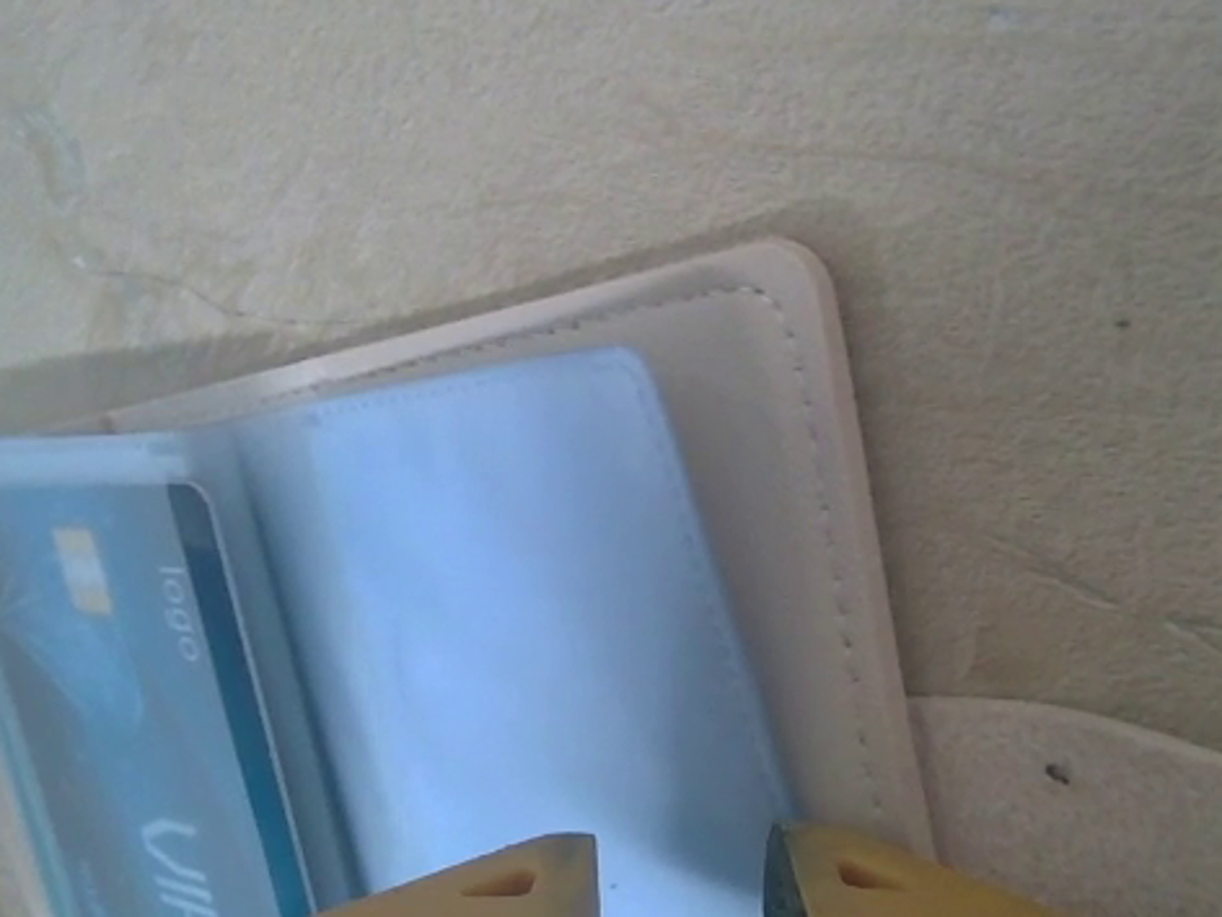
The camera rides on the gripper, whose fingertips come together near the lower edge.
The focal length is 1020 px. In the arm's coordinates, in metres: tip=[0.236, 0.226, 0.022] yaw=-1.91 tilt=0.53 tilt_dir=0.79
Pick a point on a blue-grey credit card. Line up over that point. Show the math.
Blue-grey credit card: pixel (99, 622)
Spot straight below the gripper: (733, 827)
Gap right in the image ≈ -0.082 m
Gap up in the image ≈ 0.011 m
Image right, in the arm's axes = (cos(yaw), sin(yaw)) = (cos(-1.91), sin(-1.91)) = (-0.333, -0.943)
Image up, in the arm's axes = (-sin(yaw), cos(yaw)) = (0.943, -0.333)
Move = gap right · image right + gap up · image up = -0.082 · (-0.333, -0.943) + 0.011 · (0.943, -0.333) = (0.038, 0.074) m
Target = tip + move = (0.236, 0.226) + (0.038, 0.074) = (0.274, 0.300) m
Length of the move = √(0.038² + 0.074²) = 0.083 m
Lined up before the move (within 0.02 m)? 0.083 ≥ 0.02, so no
